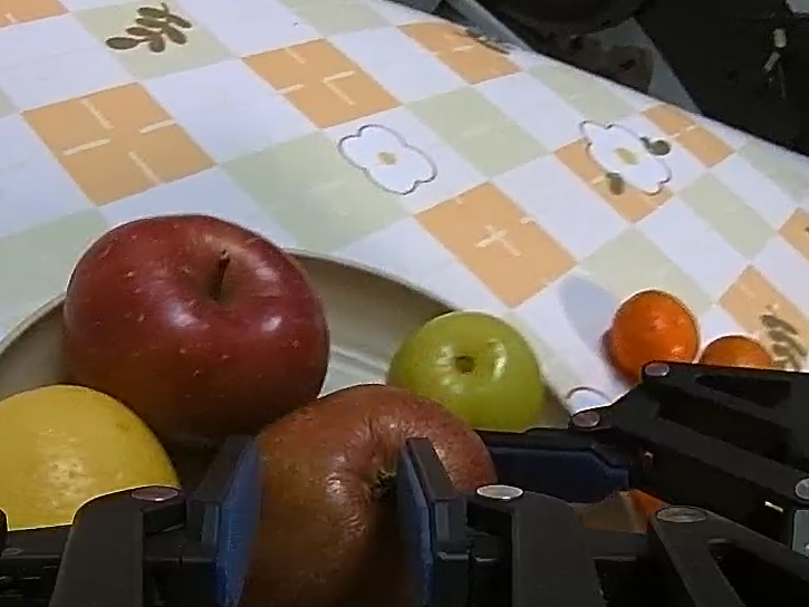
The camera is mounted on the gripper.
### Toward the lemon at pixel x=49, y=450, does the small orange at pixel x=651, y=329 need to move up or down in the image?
down

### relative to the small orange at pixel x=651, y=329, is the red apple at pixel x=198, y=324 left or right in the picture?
left

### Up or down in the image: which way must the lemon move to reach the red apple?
up

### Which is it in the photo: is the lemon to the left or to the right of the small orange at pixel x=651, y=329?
left

